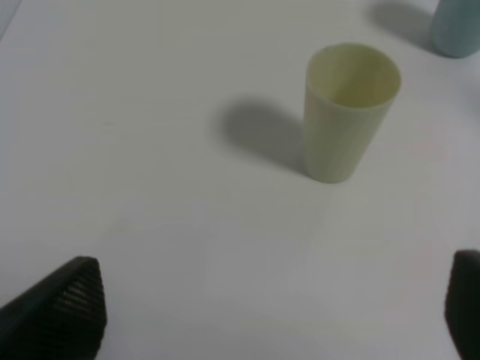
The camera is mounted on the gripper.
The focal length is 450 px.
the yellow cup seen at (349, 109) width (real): 0.058 meters
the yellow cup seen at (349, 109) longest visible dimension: 0.104 meters
